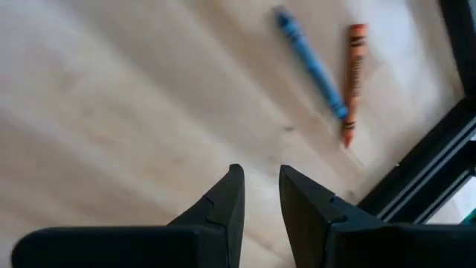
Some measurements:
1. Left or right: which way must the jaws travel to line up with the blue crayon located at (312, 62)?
To grasp the blue crayon located at (312, 62), the jaws have to slide right.
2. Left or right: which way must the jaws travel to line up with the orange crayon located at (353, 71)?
To grasp the orange crayon located at (353, 71), the jaws have to slide right.
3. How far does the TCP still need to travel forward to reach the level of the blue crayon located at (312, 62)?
Counting only the direction the gripper points, the blue crayon located at (312, 62) is ahead of the jaw tips by 2.6 in.
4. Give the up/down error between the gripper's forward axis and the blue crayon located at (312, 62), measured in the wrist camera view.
The vertical component of the blue crayon located at (312, 62)'s offset from the gripper axis, in the wrist image, is 1.7 in up.
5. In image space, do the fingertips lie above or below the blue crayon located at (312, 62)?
In the 2D image, the fingertips are below the blue crayon located at (312, 62).
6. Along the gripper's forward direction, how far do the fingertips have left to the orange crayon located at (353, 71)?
Along the tool axis, the orange crayon located at (353, 71) sits beyond the tool tip by 3.1 in.
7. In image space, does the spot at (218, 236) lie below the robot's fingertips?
Yes.
